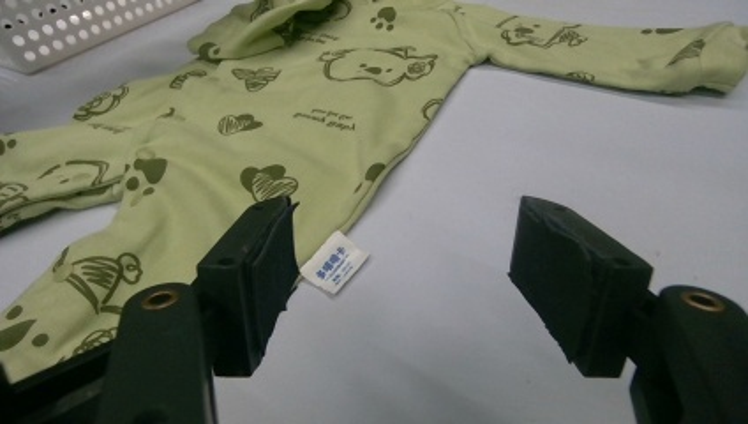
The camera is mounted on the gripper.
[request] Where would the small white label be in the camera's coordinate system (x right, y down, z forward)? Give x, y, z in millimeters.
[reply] [-16, 22, 167]
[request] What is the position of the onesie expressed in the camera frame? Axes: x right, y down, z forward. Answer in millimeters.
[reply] [-69, -50, 247]
